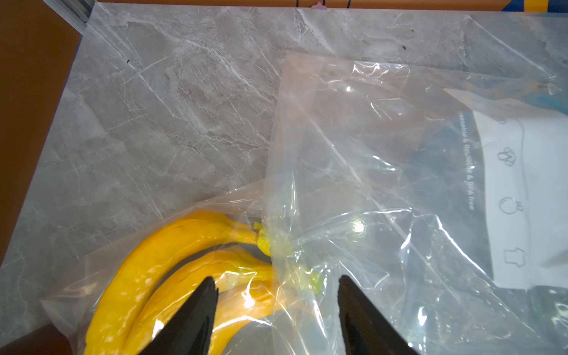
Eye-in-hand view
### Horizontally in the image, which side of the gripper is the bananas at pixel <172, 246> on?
left

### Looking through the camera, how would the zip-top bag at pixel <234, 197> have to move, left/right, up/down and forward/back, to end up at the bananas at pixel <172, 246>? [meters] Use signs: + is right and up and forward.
(-0.036, -0.029, -0.061)

